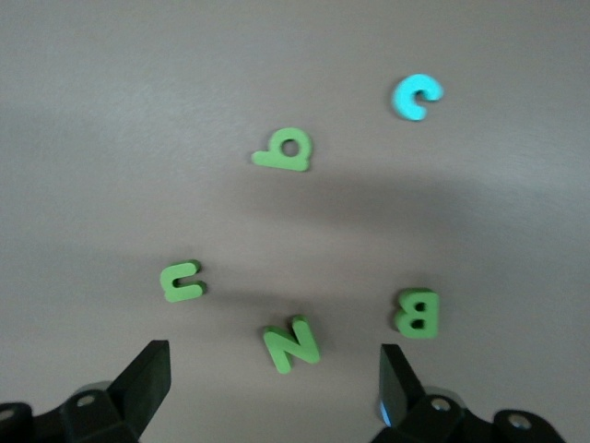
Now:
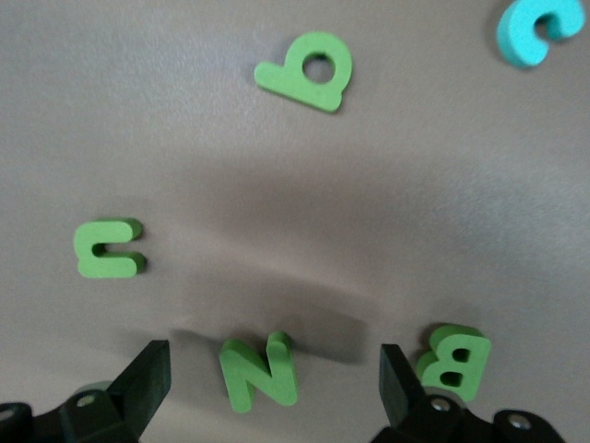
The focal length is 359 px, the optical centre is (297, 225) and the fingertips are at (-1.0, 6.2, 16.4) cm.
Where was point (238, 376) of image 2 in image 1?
[278, 349]
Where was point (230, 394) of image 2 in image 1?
[275, 362]
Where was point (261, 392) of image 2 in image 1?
[295, 357]
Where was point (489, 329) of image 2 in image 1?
[435, 286]
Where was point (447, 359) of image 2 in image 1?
[412, 311]
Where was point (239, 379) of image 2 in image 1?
[279, 351]
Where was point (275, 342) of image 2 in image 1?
[298, 322]
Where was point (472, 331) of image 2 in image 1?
[424, 290]
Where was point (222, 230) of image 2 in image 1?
[250, 256]
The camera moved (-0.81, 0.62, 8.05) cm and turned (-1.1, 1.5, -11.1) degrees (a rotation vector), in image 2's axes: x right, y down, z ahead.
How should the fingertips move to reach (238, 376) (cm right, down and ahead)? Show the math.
Match in image 1: (278, 349)
Lens distortion: small
With the camera's turn undone = (278, 349) rotated by (1.1, -1.5, 11.1) degrees = (246, 335)
Parallax in y = 335 - 376 = -41 px
Pixels from centre = 335 - 225 = 110 px
Depth = (focal length * move down - pixels from centre * move ahead) / parallax = (359 * 0.62 - 110 * 8.05) / (-41) = (222.58 - 885.5) / (-41) = -662.92 / (-41) = 16.2 cm
Right of the camera = (x - centre x) * depth / focal length = (238 - 297) * 16.2 / 359 = -2.7 cm
Down from the camera = (y - centre y) * depth / focal length = (376 - 225) * 16.2 / 359 = 6.8 cm
Offset = (right, down, depth) - fingertips = (-2.7, 6.8, 16.2) - (-1.0, 6.2, 16.4) = (-1.7, 0.6, -0.2) cm
If I closed now, would that point be between the fingertips? yes
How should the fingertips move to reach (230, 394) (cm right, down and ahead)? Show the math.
Match in image 1: (275, 362)
Lens distortion: small
With the camera's turn undone = (275, 362) rotated by (1.1, -1.5, 11.1) degrees = (241, 347)
Parallax in y = 347 - 394 = -47 px
Pixels from centre = 347 - 225 = 122 px
Depth = (focal length * move down - pixels from centre * move ahead) / parallax = (359 * 0.62 - 122 * 8.05) / (-47) = (222.58 - 982.1) / (-47) = -759.52 / (-47) = 16.2 cm
Right of the camera = (x - centre x) * depth / focal length = (230 - 297) * 16.2 / 359 = -3.0 cm
Down from the camera = (y - centre y) * depth / focal length = (394 - 225) * 16.2 / 359 = 7.6 cm
Offset = (right, down, depth) - fingertips = (-3.0, 7.6, 16.2) - (-1.0, 6.2, 16.4) = (-2.0, 1.4, -0.2) cm
If I closed now, would that point be between the fingertips? maybe
